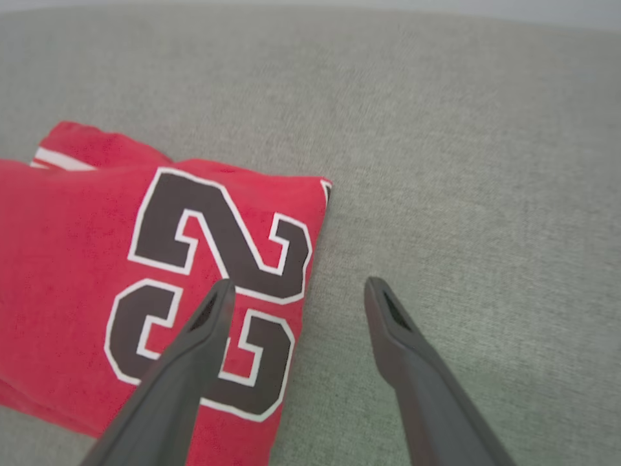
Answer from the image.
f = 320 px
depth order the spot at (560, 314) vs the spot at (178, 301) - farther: spot at (560, 314)
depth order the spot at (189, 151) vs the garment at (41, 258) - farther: spot at (189, 151)
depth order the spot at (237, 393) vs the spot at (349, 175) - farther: spot at (349, 175)
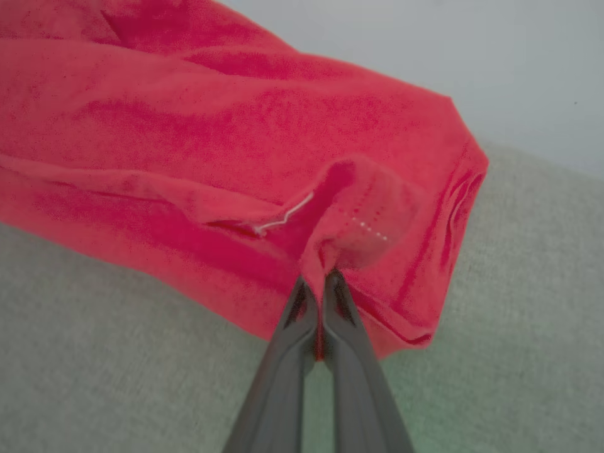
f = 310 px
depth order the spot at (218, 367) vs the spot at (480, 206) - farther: spot at (480, 206)
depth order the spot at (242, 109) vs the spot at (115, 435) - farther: spot at (242, 109)
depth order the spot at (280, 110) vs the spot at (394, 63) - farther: spot at (394, 63)
